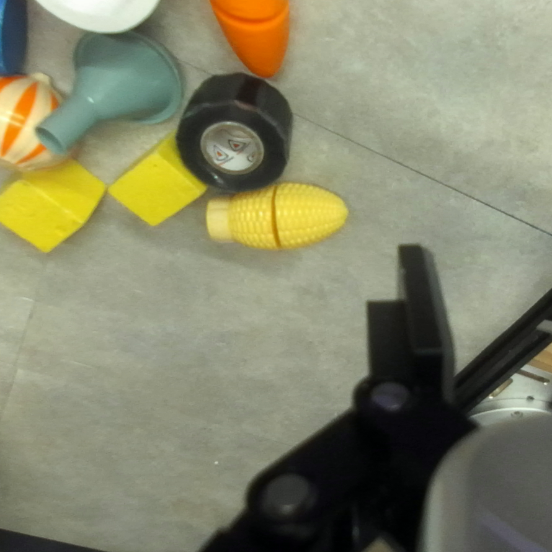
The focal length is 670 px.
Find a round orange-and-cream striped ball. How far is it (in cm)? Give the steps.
Pixel: (5, 103)
Endpoints: (4, 76), (14, 167)
Span in pixels = sqrt((14 - 4)^2 + (167 - 76)^2) = 92 px
Physical span: about 4.3 cm
Depth = focal length * physical span / span in pixels = 670 * 4.3 / 92 = 31.3 cm
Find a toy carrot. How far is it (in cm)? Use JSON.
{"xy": [249, 27], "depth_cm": 29.0}
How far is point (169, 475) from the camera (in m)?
0.62
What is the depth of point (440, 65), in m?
0.33
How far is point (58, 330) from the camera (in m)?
0.48
